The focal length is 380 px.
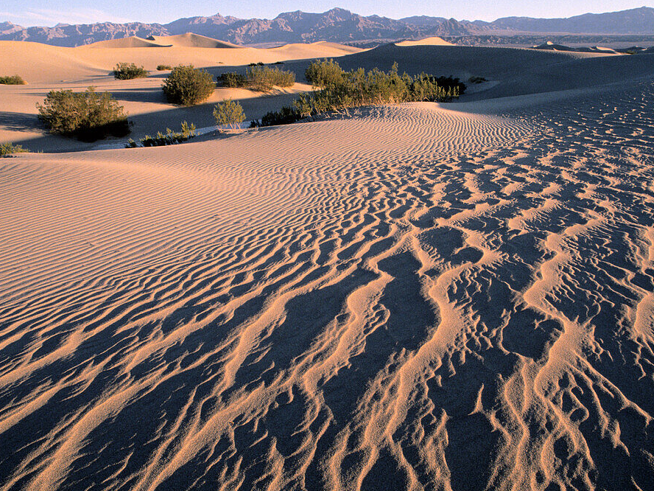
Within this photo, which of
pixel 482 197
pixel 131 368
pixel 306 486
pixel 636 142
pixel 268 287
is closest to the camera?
pixel 306 486

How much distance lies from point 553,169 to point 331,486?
19.6 ft

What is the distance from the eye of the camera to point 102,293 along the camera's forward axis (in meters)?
3.22

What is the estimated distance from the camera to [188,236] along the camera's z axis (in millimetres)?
4277

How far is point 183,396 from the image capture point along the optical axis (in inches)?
85.0

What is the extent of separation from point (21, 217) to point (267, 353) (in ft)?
13.3

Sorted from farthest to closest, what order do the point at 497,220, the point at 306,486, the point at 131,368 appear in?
1. the point at 497,220
2. the point at 131,368
3. the point at 306,486

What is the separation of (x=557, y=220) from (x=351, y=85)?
1078 cm

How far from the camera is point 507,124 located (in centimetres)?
1035

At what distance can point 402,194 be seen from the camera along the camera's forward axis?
534cm

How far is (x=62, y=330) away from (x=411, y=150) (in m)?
7.12

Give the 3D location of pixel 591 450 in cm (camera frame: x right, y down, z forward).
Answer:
(119, 92, 167)

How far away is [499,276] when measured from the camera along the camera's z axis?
305 centimetres

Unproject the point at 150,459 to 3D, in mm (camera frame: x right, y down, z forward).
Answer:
(-821, 998, 1818)

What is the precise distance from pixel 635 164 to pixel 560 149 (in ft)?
5.18

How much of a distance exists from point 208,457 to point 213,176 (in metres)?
5.53

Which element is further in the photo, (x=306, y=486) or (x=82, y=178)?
(x=82, y=178)

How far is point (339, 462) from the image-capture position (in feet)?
5.72

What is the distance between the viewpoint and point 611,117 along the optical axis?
937 centimetres

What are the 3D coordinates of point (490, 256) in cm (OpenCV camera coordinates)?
(149, 10, 338)

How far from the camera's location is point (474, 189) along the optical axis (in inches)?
208

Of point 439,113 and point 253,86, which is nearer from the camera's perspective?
point 439,113

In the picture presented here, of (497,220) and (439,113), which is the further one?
(439,113)
